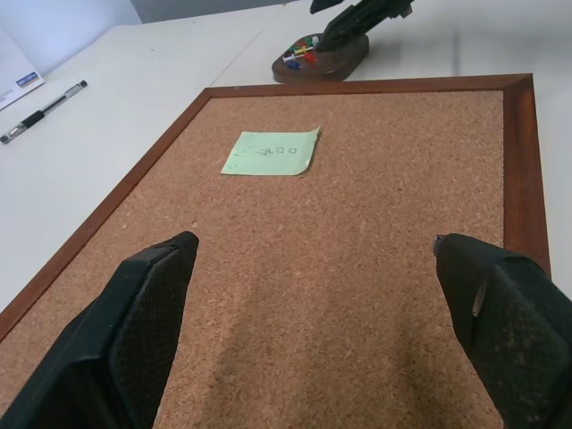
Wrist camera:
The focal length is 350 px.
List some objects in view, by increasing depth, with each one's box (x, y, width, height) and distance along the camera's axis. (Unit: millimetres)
- cork board: [0, 90, 508, 338], 176 mm
- green sticky note: [221, 128, 99, 47], 273 mm
- black pen: [0, 80, 88, 64], 477 mm

